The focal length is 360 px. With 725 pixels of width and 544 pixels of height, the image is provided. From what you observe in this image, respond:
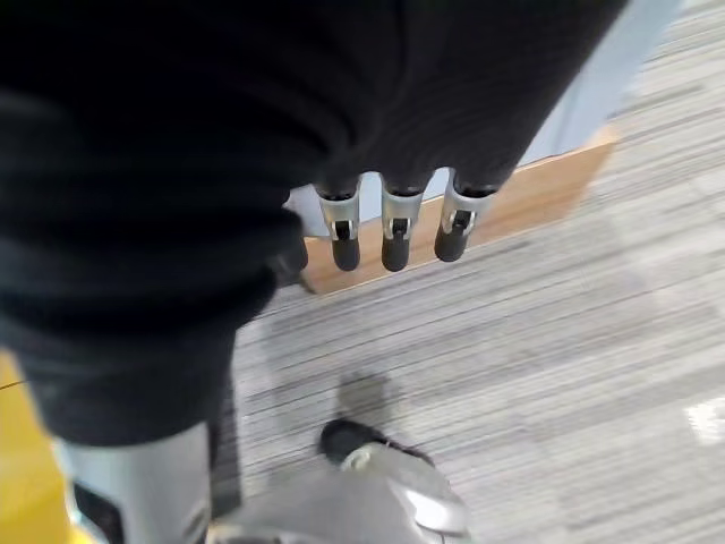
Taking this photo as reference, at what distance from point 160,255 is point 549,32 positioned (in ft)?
0.272

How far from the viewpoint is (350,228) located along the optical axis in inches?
6.81

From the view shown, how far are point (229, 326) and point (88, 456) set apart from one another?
42 millimetres

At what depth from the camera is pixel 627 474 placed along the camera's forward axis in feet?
1.688

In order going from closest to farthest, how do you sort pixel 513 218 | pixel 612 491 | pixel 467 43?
pixel 467 43 < pixel 612 491 < pixel 513 218

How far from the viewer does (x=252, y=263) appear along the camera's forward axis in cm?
7.6

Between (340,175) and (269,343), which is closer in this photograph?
(340,175)

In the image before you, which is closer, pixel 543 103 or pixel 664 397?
pixel 543 103

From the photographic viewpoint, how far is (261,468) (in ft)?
1.931

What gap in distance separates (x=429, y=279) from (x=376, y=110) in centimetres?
61.9

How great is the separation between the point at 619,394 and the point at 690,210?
372mm

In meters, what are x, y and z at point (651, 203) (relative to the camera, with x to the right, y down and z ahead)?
(0.562, -0.159, 0.652)

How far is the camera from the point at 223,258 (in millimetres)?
70

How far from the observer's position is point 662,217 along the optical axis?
0.639 metres

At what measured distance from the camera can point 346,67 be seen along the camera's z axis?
0.063 metres

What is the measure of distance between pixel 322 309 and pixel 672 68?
90.6 cm

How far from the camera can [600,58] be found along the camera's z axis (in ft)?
1.169

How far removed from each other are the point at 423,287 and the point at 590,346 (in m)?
0.286

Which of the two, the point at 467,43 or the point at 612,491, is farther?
the point at 612,491

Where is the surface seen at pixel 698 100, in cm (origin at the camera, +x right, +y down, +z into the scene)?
(71.9, -38.6, 71.1)

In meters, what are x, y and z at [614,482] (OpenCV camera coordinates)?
(0.389, 0.277, 0.514)

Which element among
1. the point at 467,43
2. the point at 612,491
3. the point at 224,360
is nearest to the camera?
the point at 467,43

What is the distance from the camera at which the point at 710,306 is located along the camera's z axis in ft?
1.874
